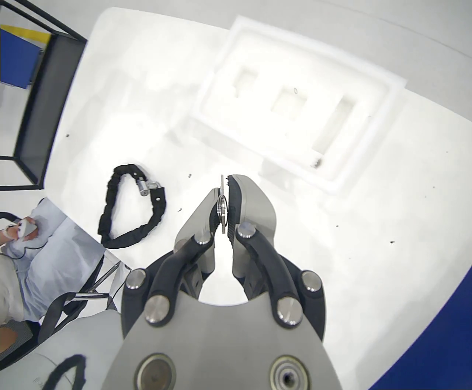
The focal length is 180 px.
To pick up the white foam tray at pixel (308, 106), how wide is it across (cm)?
~20 centimeters.
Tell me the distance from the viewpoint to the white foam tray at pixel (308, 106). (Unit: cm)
~28 centimeters.
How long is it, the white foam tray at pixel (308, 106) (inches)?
~12 inches.
